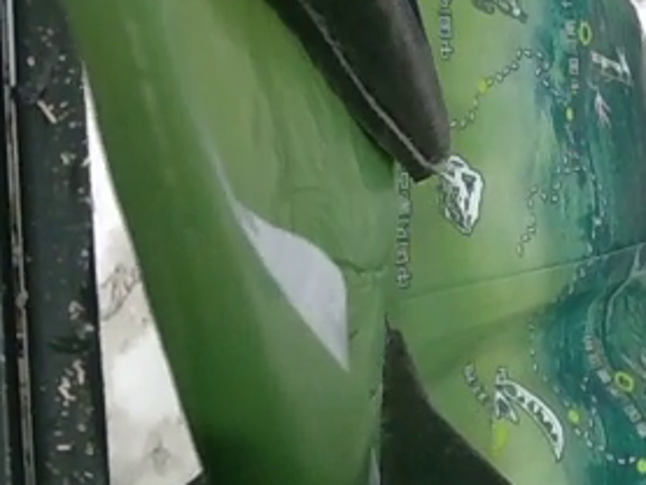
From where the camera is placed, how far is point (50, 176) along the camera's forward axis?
36.7 centimetres

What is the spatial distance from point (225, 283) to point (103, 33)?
17 millimetres

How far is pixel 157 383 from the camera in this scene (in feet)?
1.130

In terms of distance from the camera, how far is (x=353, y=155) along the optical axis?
0.089m

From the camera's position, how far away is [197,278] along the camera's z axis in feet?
0.197

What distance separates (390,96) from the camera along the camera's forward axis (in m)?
0.085

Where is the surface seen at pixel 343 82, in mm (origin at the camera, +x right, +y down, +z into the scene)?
(2, -14, 82)

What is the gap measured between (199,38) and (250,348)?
0.81 inches

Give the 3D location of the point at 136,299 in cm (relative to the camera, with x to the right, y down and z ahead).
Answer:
(-6.9, 2.1, 35.0)

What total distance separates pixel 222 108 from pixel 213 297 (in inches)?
0.48

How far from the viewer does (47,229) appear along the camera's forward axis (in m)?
0.364

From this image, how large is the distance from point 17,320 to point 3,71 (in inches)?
3.94

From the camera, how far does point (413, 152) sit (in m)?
0.096

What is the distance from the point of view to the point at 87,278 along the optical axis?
1.181 ft

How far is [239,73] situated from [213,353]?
1.9 cm

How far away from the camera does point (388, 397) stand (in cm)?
11.2

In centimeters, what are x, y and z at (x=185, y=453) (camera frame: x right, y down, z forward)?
(-4.9, 7.7, 33.9)
